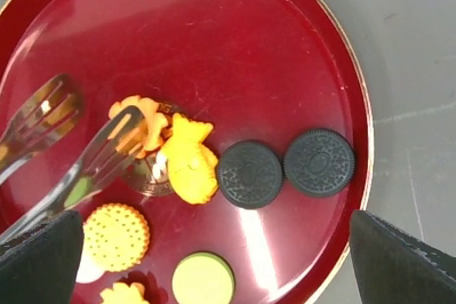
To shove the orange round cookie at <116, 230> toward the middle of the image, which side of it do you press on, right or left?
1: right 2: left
2

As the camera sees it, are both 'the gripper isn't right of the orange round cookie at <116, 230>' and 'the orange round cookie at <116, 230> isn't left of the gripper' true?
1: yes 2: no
2

